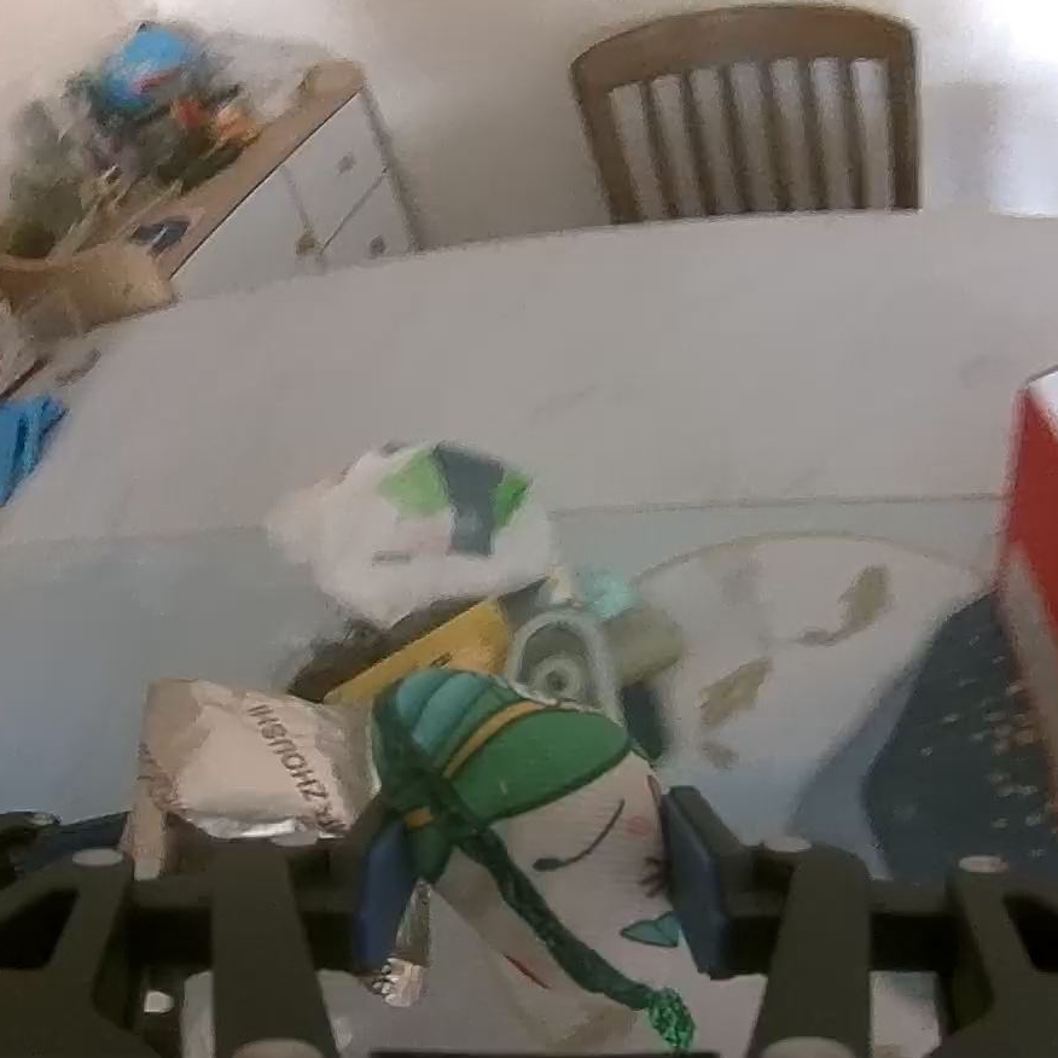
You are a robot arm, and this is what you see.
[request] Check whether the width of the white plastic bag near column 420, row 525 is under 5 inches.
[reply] yep
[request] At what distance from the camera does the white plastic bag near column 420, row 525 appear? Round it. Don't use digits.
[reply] fourteen inches
